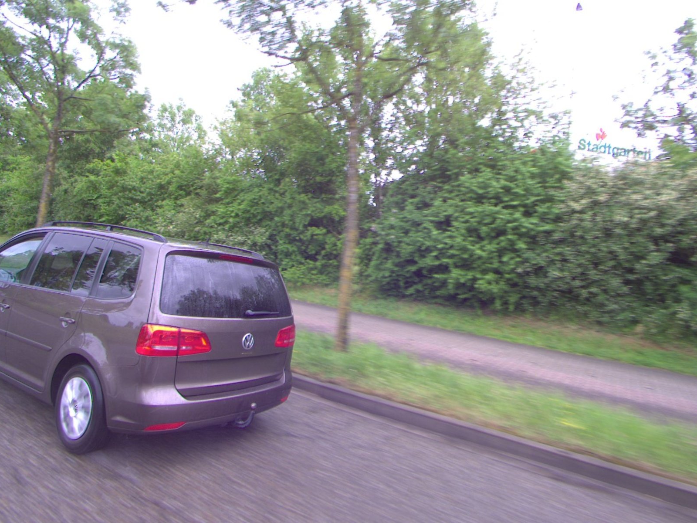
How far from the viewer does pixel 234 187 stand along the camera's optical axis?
1855 cm

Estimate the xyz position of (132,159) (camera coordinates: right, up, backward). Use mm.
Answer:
(-11619, 5265, -23719)

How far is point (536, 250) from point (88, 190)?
2226 cm

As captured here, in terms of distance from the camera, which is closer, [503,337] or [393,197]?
[503,337]

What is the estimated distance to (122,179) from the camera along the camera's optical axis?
22126mm

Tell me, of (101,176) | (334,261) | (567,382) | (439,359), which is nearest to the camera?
(567,382)

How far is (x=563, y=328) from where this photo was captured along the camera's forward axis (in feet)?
37.1

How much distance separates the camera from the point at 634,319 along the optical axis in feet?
35.2

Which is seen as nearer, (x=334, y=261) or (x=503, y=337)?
(x=503, y=337)

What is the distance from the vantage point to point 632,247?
34.2 feet

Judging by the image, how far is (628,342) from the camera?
1033 cm

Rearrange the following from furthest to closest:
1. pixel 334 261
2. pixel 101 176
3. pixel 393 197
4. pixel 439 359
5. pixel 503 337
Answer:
1. pixel 101 176
2. pixel 393 197
3. pixel 334 261
4. pixel 503 337
5. pixel 439 359

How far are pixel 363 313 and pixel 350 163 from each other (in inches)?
265

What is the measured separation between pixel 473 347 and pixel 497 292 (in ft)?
10.6

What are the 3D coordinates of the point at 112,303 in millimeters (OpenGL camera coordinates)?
(-1981, -338, -3678)

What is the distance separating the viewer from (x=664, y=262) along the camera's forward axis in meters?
10.2

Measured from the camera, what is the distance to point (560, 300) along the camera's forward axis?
37.4 feet

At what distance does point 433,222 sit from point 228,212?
8.88 metres

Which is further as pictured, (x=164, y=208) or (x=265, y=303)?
(x=164, y=208)

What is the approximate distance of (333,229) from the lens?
54.2 feet

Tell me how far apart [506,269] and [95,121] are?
1288 centimetres

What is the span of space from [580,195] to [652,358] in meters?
4.12

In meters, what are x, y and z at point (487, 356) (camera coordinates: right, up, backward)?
(2.68, -1.77, -8.18)
